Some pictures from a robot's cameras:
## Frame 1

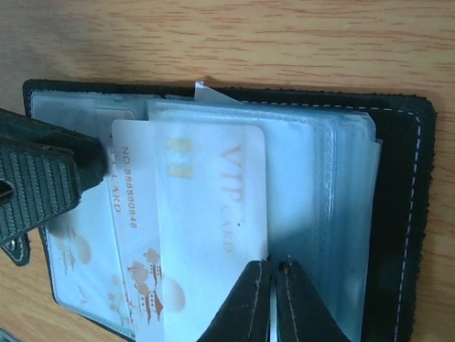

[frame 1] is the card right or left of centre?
left
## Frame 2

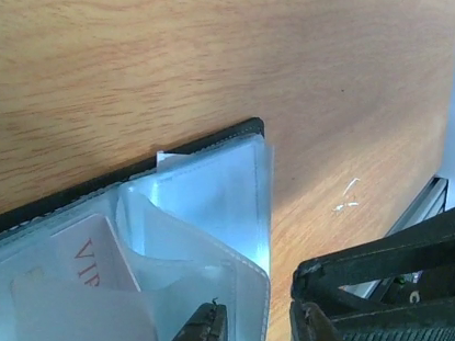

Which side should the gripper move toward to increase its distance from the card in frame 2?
right
